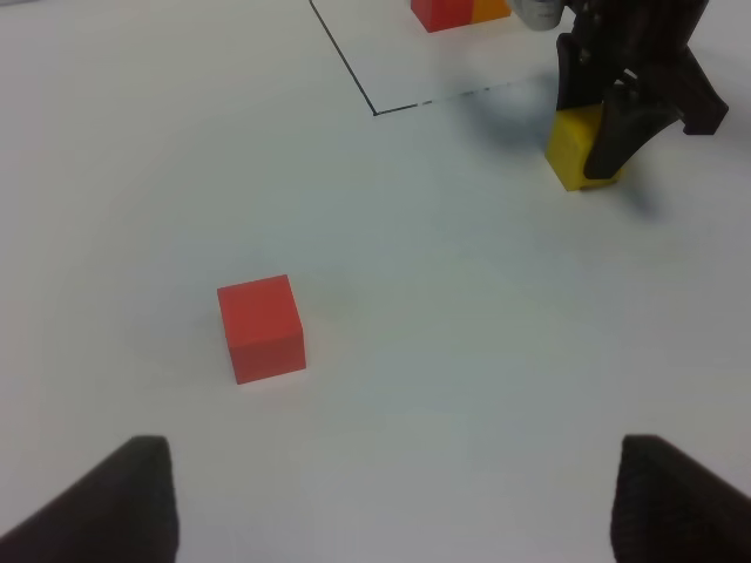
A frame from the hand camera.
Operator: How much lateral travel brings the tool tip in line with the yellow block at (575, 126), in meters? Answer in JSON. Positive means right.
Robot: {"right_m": 0.128}
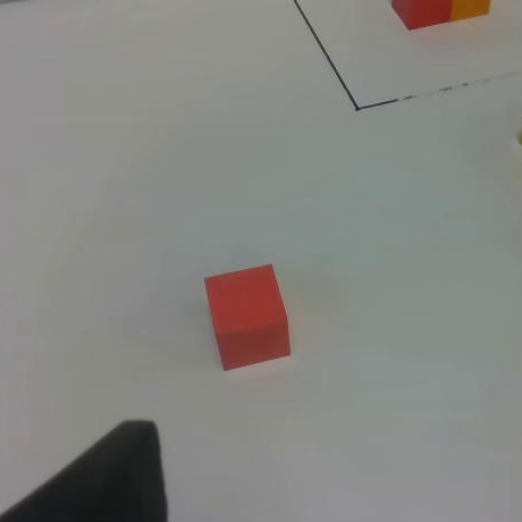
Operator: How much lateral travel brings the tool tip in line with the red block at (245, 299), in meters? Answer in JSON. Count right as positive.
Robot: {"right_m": -0.068}
